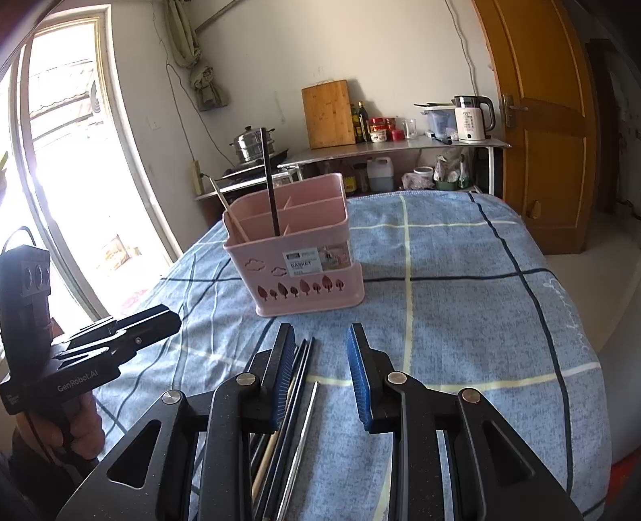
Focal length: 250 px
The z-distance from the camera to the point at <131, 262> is 2.95 m.
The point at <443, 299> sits 0.26 m from the camera.
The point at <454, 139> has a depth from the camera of 0.99 m.
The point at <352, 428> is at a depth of 0.17 m.
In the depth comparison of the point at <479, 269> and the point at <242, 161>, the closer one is the point at <479, 269>.
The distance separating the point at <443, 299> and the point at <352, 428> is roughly 0.18 m.
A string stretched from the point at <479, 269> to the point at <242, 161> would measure 1.46 m.
